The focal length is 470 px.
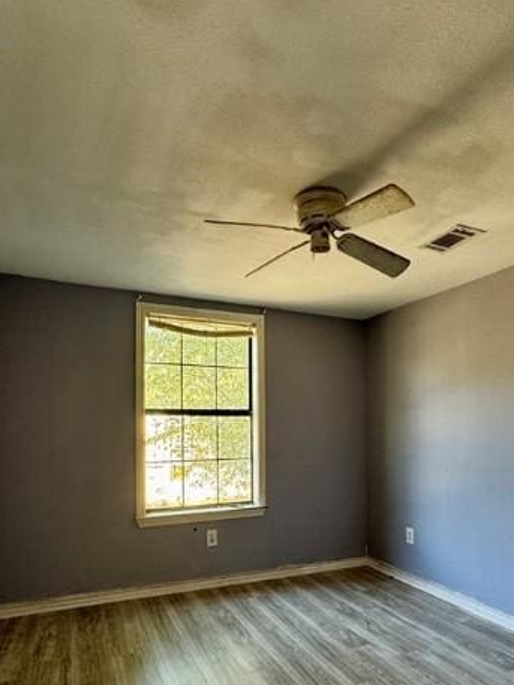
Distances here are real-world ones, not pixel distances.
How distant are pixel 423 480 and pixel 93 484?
8.48ft

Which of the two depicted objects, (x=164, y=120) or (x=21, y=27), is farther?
(x=164, y=120)

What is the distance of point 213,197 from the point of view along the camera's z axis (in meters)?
2.32

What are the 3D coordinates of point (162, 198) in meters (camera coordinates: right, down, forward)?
(-0.43, -0.63, 2.34)

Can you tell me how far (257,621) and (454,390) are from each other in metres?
2.18

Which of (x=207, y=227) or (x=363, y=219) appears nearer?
(x=363, y=219)

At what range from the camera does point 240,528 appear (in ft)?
12.1

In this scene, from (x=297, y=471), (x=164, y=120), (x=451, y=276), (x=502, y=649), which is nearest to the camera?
(x=164, y=120)

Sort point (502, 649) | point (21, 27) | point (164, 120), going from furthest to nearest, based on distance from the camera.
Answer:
point (502, 649) → point (164, 120) → point (21, 27)

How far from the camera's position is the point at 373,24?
4.62 ft

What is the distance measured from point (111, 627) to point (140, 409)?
1535mm

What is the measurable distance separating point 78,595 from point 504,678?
2755 millimetres

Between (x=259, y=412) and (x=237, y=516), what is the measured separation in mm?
896

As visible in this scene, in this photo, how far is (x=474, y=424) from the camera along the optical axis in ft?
10.6

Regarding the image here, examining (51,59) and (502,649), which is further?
(502,649)

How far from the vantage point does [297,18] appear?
1395 millimetres

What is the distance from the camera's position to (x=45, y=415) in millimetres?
3350

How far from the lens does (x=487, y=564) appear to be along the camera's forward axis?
2911 mm

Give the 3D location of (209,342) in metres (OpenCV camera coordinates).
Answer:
(-0.40, 0.05, 4.02)

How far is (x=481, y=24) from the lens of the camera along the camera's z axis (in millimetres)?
1413

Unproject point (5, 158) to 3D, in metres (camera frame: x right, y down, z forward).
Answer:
(-1.00, -0.70, 2.08)

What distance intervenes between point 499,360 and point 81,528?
317cm

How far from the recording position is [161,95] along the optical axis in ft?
5.55
